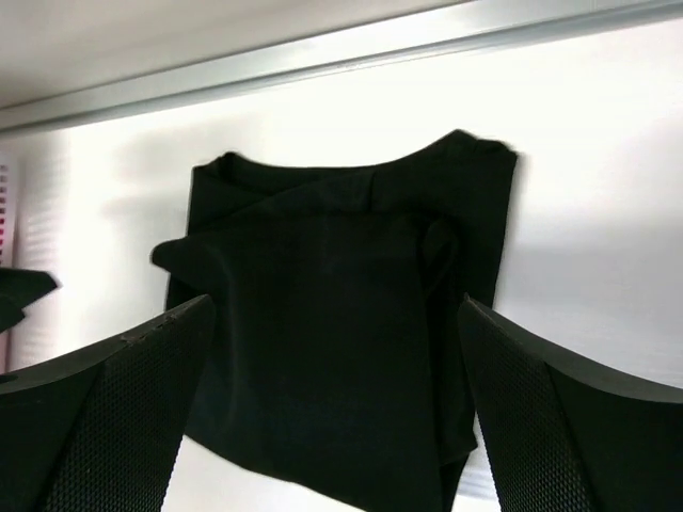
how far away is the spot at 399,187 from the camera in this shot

24.7 cm

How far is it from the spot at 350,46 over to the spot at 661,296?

22.1 cm

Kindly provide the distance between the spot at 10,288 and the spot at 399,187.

24.3 cm

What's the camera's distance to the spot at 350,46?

26.2 cm

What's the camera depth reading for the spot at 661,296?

19.8 cm

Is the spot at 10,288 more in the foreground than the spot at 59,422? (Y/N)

N

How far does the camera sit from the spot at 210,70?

30.8 cm

